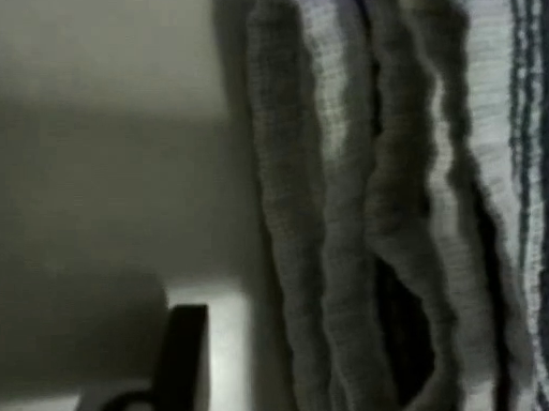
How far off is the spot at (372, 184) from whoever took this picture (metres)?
Around 0.156 metres
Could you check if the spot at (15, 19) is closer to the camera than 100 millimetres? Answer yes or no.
No
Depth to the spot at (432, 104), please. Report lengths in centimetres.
Around 14.3 centimetres
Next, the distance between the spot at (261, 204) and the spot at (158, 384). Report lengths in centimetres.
Around 5.7 centimetres
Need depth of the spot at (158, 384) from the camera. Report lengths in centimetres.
Around 12.4 centimetres
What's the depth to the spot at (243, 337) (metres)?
Around 0.172 metres
